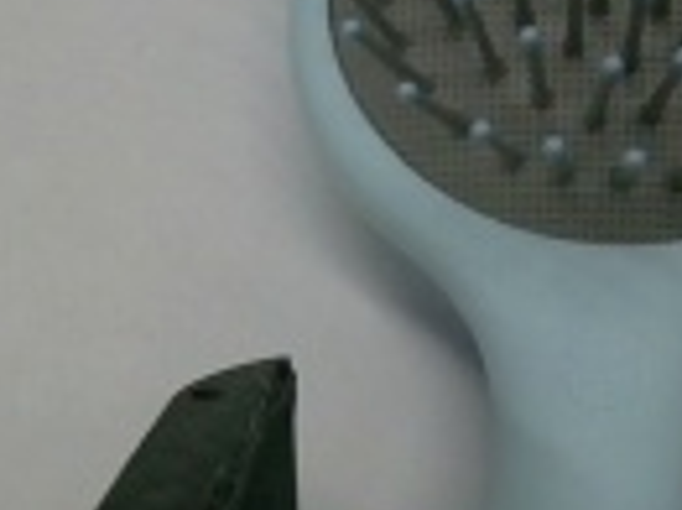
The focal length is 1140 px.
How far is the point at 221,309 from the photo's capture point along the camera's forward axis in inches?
5.31

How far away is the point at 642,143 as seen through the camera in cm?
10.9

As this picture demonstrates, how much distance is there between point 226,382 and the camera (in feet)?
0.302

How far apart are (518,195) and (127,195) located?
5.3 cm

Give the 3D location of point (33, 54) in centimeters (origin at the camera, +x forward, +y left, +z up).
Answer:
(15.2, 3.8, 2.5)

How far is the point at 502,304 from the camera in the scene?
4.32 inches

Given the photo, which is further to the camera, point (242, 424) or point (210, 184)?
point (210, 184)

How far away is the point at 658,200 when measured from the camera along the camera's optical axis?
109mm

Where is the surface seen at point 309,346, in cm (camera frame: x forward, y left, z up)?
(13.2, 0.3, -1.1)

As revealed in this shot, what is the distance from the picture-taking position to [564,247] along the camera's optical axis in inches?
4.34

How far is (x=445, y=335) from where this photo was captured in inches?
5.10

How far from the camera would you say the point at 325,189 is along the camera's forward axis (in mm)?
139

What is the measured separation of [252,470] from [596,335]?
0.035 m

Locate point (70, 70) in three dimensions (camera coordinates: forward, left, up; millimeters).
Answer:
(151, 34, 23)

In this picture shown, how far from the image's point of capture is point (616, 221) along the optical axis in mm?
109

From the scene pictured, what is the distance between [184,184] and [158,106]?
0.012 meters

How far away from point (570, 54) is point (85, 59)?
0.076 meters

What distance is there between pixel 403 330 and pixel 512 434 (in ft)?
0.104

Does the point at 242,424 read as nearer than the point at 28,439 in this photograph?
Yes
